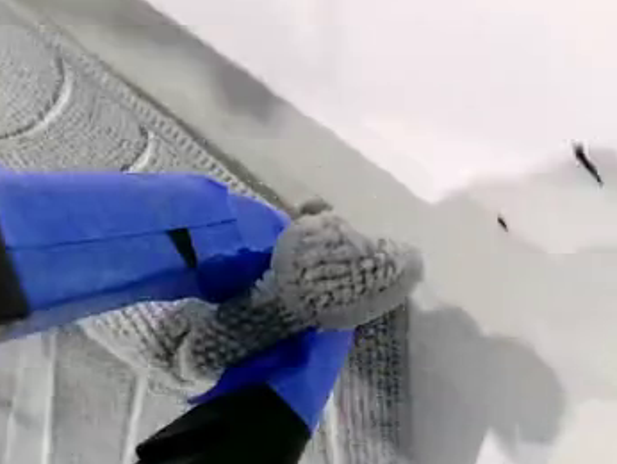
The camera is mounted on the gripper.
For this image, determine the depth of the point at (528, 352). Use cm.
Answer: About 16.9 cm.
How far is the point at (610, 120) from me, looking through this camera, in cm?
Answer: About 14.0 cm.
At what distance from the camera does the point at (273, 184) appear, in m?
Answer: About 0.186 m.
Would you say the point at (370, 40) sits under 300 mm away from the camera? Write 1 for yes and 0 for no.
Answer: 1
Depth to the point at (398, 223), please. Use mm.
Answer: About 173 mm.
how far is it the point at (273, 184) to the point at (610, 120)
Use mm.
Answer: About 78 mm.
